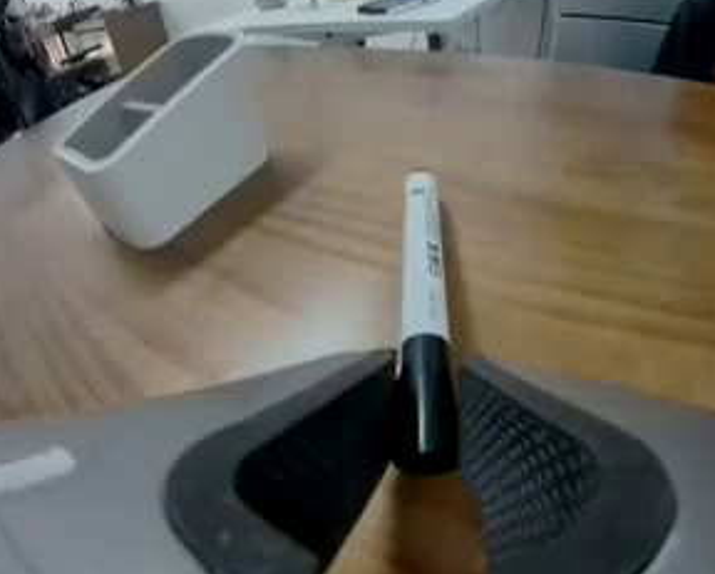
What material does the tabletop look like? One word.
Wood
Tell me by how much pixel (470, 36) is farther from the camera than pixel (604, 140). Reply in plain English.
Pixel (470, 36) is 915 mm farther back.
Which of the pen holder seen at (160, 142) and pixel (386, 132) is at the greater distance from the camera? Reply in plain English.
Pixel (386, 132), it's more distant.
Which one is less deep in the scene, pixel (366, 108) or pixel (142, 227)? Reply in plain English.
Pixel (142, 227) is closest.
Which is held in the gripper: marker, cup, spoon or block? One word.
Marker
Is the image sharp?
No, it's somewhat blurry
